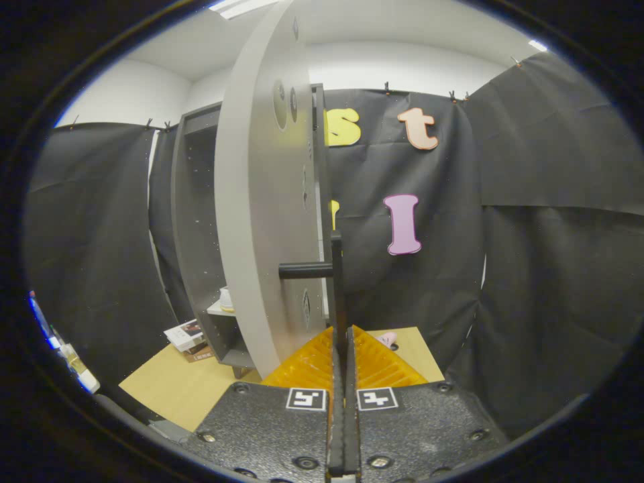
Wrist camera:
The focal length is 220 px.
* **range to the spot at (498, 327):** 708 millimeters
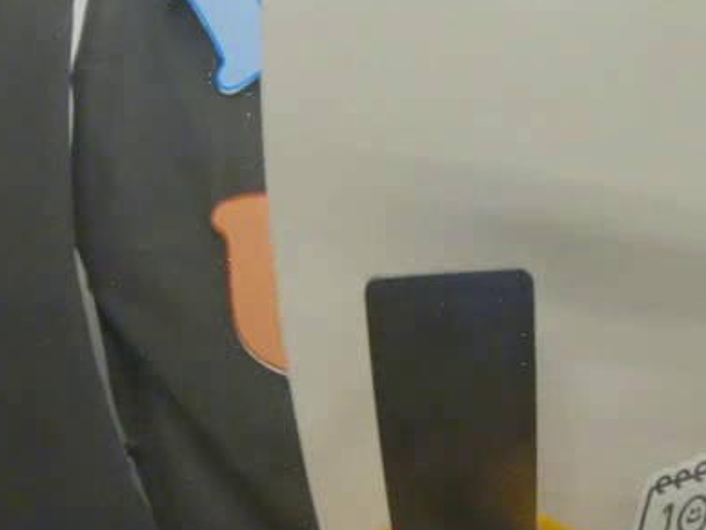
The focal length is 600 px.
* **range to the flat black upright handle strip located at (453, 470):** 110 millimeters
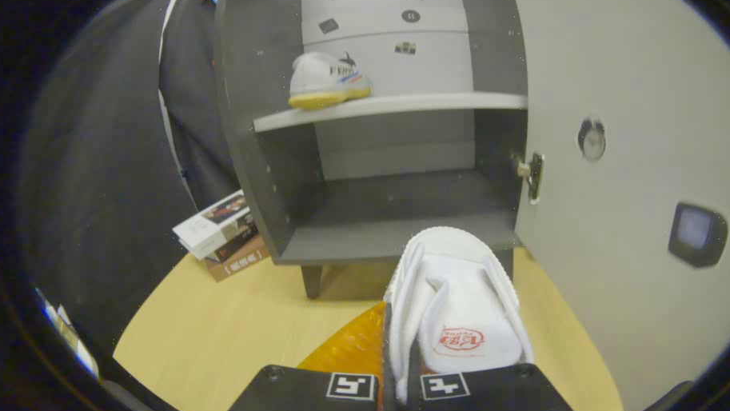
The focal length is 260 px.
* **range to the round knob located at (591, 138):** 147 millimeters
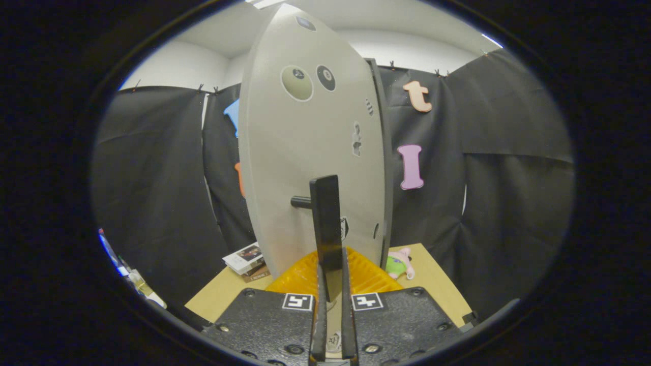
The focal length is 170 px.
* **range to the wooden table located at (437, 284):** 495 millimeters
